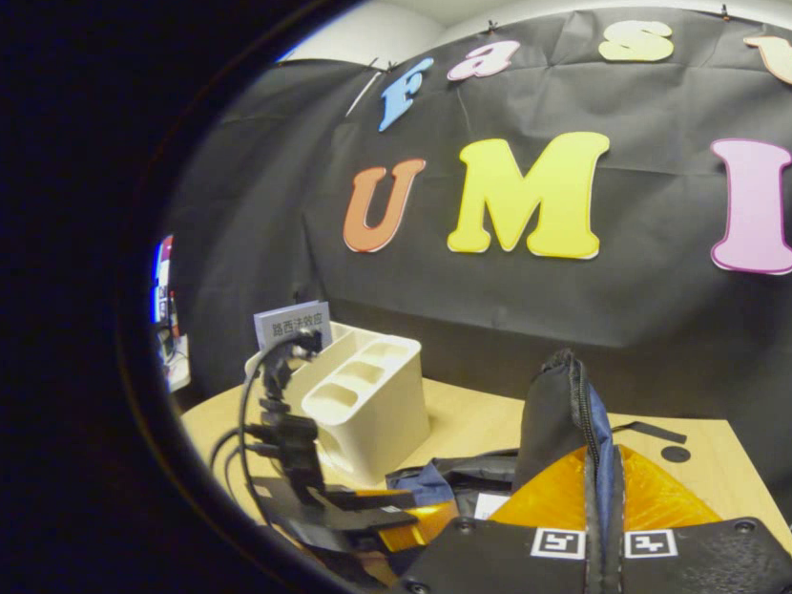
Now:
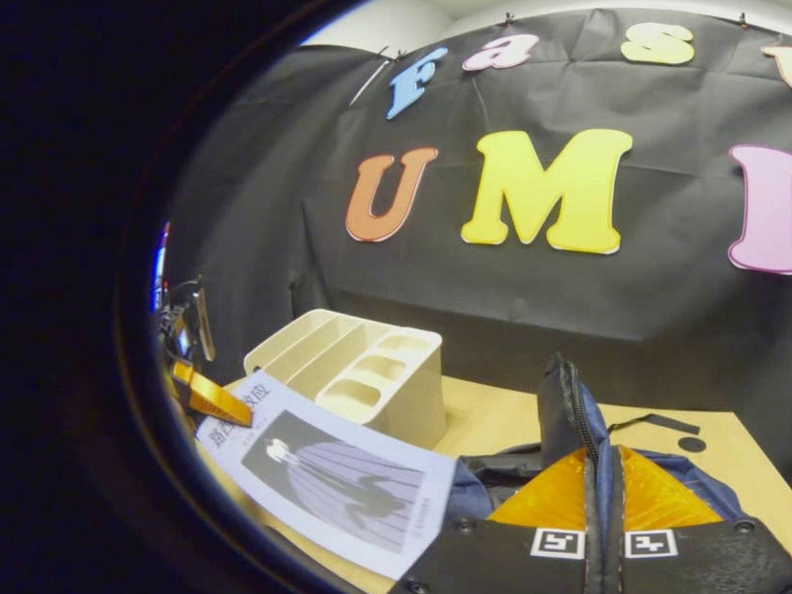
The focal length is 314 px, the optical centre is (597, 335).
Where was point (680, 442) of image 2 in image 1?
[664, 451]
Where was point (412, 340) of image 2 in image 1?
[395, 347]
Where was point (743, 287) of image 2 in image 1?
[729, 290]
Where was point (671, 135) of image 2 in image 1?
[651, 133]
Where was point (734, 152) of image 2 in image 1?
[716, 147]
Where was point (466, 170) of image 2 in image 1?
[451, 179]
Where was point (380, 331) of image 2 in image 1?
[367, 339]
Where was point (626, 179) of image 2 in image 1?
[604, 181]
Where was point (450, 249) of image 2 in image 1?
[438, 258]
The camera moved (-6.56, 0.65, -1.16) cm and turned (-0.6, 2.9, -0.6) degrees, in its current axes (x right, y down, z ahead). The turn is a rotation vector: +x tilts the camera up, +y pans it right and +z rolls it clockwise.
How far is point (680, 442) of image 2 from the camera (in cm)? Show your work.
Match in image 1: (664, 451)
Lens distortion: too large to triangulate
Estimated depth ≈ 55.5 cm
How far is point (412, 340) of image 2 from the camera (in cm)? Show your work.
Match in image 1: (395, 347)
Lens distortion: too large to triangulate
Estimated depth ≈ 43.7 cm
